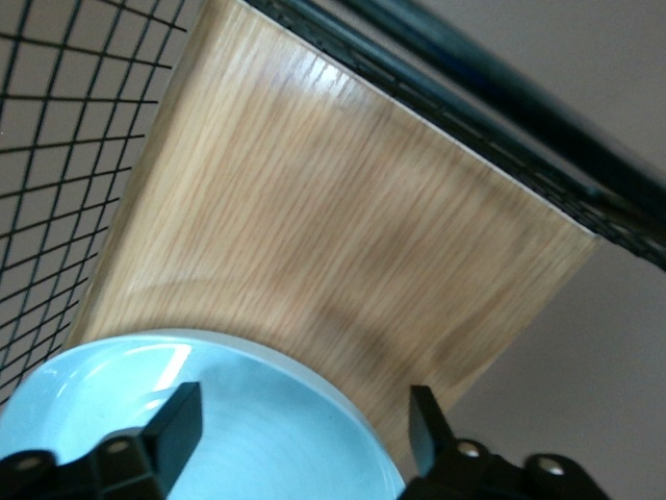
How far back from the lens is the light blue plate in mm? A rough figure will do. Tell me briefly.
Maybe 169 mm.
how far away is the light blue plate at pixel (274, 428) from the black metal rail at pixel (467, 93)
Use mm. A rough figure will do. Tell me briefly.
About 192 mm, straight-line.
